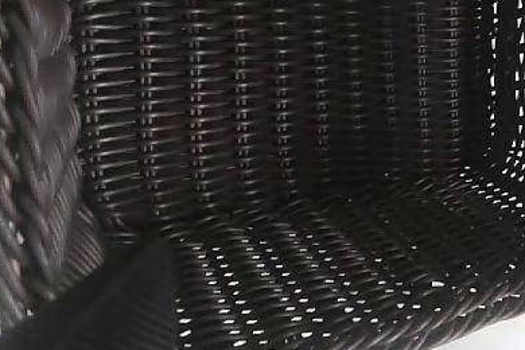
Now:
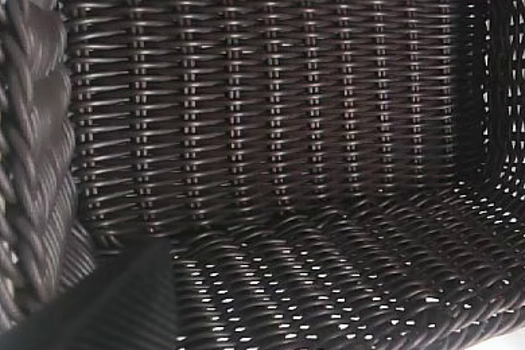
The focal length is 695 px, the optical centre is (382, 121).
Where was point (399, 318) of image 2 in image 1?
[405, 301]
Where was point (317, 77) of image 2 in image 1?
[323, 59]
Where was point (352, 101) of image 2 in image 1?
[358, 84]
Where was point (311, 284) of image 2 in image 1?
[317, 268]
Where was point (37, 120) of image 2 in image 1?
[42, 100]
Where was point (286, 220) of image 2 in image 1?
[291, 203]
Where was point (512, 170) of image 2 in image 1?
[518, 154]
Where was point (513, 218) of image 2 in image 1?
[519, 203]
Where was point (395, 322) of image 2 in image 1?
[401, 305]
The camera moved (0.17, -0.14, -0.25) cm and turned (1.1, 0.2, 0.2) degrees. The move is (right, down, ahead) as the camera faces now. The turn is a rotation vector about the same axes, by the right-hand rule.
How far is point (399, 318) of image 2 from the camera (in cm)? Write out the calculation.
Same point in image 1: (405, 301)
Lens distortion: small
With the camera's turn undone = (405, 301) rotated by (-1.1, -0.2, -0.2) degrees = (403, 315)
Parallax in x = 403 - 399 = 4 px, too small to triangulate
Depth by eye ≈ 26.7 cm
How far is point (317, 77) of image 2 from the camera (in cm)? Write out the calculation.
Same point in image 1: (323, 59)
Lens distortion: small
With the camera's turn undone = (323, 59) rotated by (-1.1, -0.2, -0.2) degrees = (320, 73)
Parallax in y = 73 - 77 = -4 px, too small to triangulate
Depth by eye ≈ 32.9 cm
